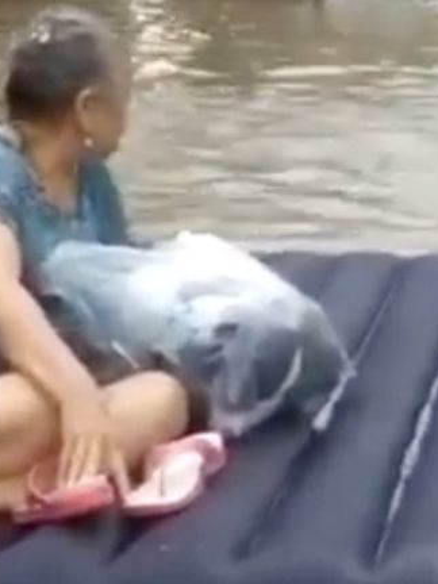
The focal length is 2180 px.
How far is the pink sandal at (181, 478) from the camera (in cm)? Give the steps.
Edges: (122, 498), (224, 464)
Real size: about 13.3 cm
Size in pixels = sqrt((224 - 122)^2 + (498 - 464)^2) = 108 px
Distance from the camera = focal length * real size / size in pixels = 2180 * 13.3 / 108 = 268.5 cm
